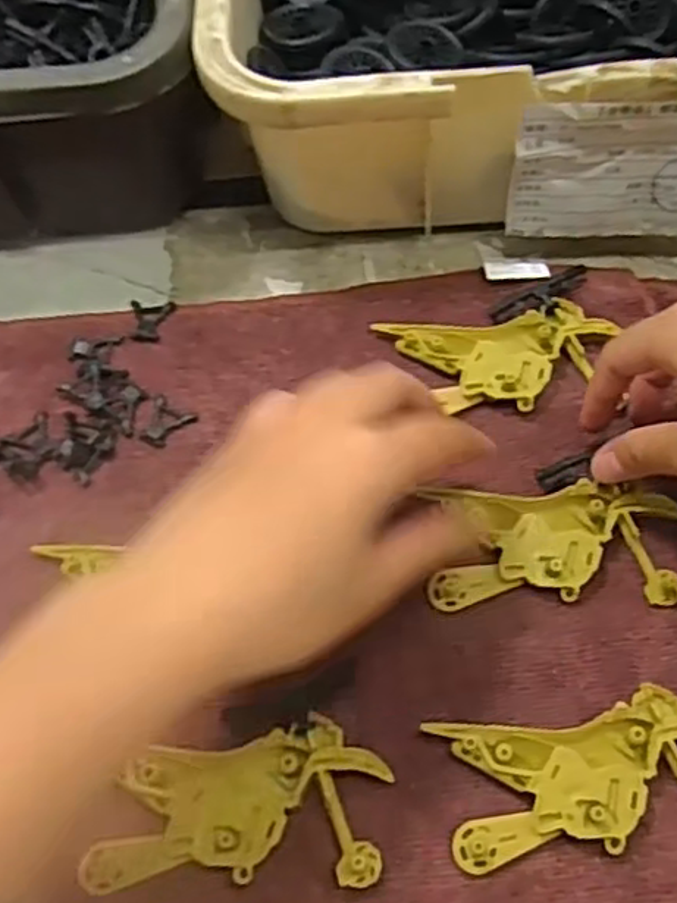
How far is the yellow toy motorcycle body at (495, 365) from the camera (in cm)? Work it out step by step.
Edges: (400, 354), (619, 326)
Actual size ≈ 9.5 cm
Size in pixels = √((619 - 400)² + (354 - 326)²) = 221 px
Focal length ≈ 910 px
Depth = focal length × actual size / size in pixels = 910 × 9.5 / 221 = 39.1 cm
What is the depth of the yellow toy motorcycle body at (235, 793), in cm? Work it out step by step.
Edges: (77, 867), (383, 861)
Actual size ≈ 10.3 cm
Size in pixels = √((383 - 77)² + (867 - 861)²) = 306 px
Depth = focal length × actual size / size in pixels = 910 × 10.3 / 306 = 30.6 cm
